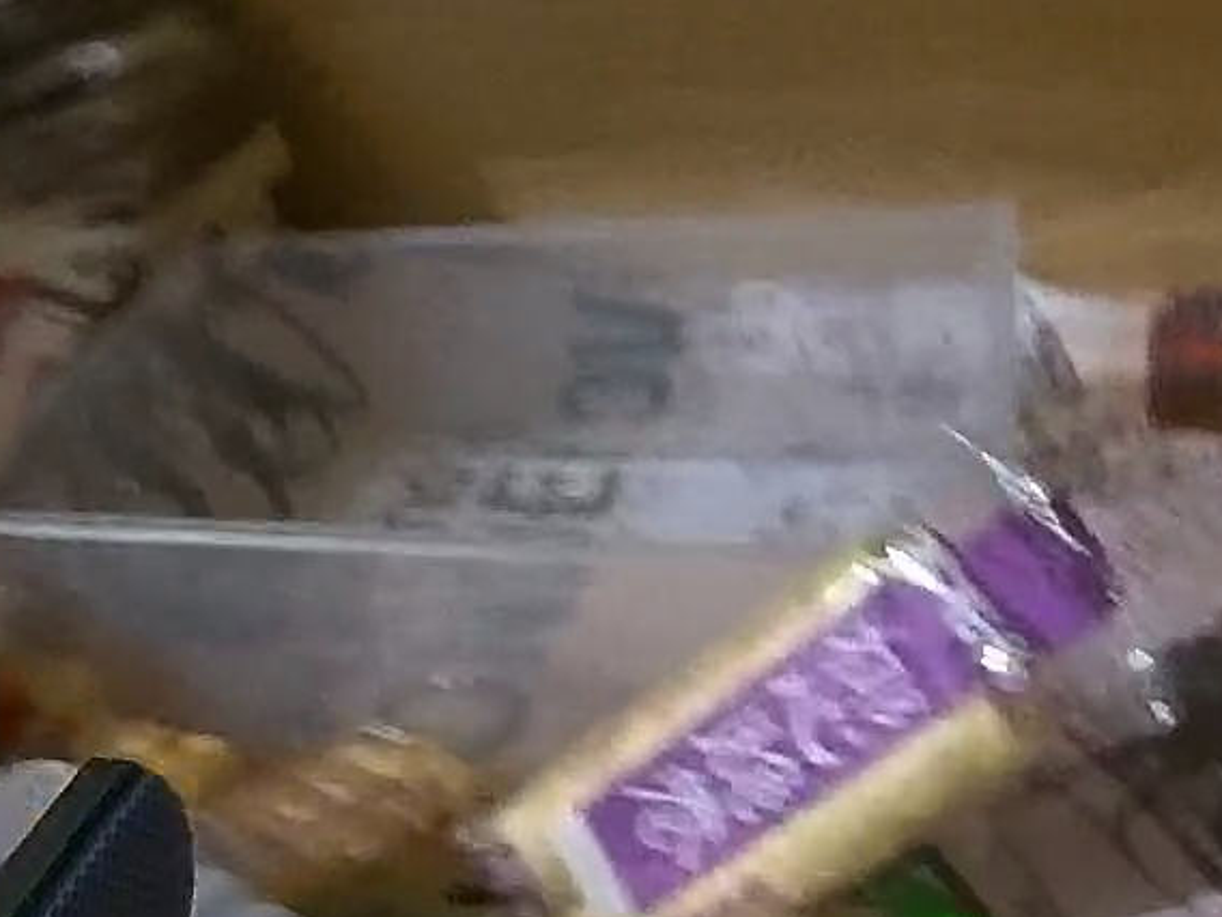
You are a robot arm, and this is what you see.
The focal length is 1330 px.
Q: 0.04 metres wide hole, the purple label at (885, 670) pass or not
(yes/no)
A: yes
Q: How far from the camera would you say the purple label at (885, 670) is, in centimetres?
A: roughly 19.3 centimetres
